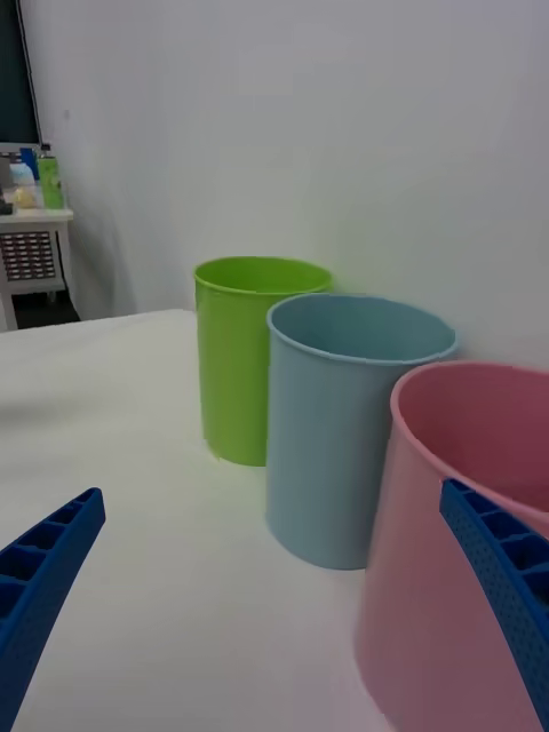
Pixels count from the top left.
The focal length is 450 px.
Say whether the point at (65,169) sits closer to the lens than the small white side cabinet does. Return a boolean.
True
distance camera the point at (187,593)
Tell me briefly.
That's 15.5 in.
How far away does the point at (146,523) sit from the point where this was shot? Tell me briefly.
It's roughly 18.2 in from the lens.
